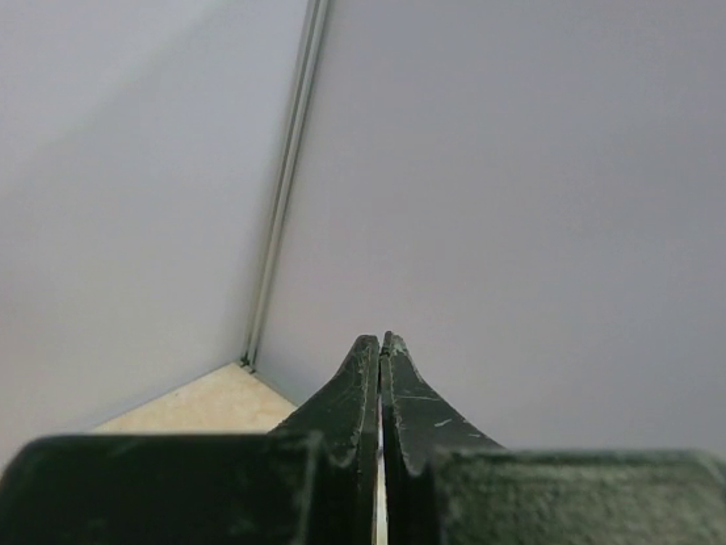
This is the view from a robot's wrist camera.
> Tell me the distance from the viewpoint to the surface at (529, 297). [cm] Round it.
83 cm
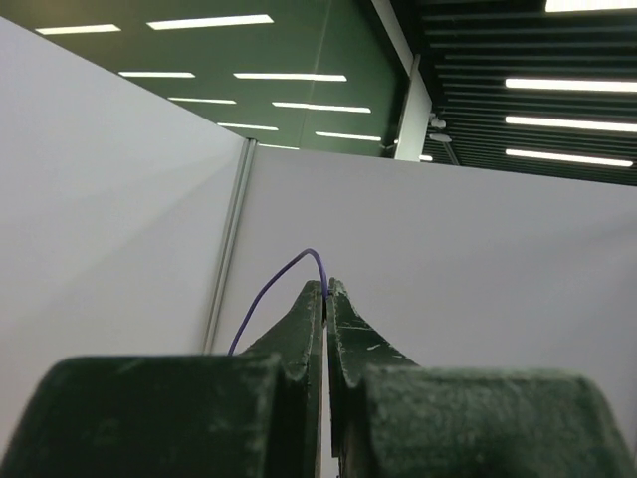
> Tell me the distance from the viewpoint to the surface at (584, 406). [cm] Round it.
3 cm
